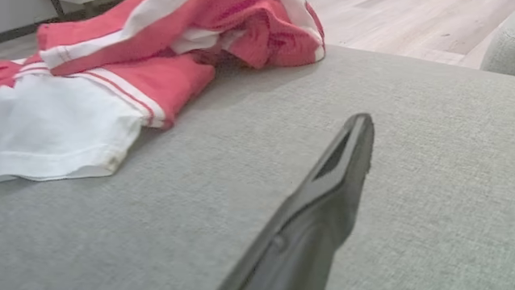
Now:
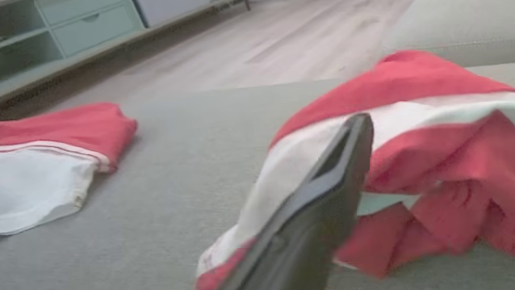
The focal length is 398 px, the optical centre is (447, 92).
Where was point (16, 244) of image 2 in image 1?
[36, 197]
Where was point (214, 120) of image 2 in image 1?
[295, 89]
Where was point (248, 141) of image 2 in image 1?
[323, 137]
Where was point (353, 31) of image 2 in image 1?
out of view
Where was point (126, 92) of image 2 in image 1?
hidden
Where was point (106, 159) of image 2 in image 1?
[162, 113]
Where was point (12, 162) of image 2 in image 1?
[64, 90]
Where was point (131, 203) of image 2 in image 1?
[166, 187]
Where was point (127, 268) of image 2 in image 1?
out of view
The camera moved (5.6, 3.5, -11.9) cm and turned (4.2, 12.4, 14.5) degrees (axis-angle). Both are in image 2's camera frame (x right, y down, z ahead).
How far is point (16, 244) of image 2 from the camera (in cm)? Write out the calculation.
Match in image 1: (36, 197)
Lens distortion: too large to triangulate
Depth ≈ 29.6 cm
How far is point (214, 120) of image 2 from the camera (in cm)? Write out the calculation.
Match in image 1: (295, 89)
Lens distortion: small
Without the rotation = (295, 89) rotated by (-4.2, -12.4, -14.5) degrees = (194, 174)
Shift in y = 174 - 120 = 54 px
Pixels from centre = 174 - 92 = 82 px
Depth = (focal length · move down - pixels from centre · move ahead) / shift = (398 · 3.5 - 82 · (-11.9)) / 54 = (1393 - (-975.8)) / 54 = 2368.8 / 54 = 43.9 cm
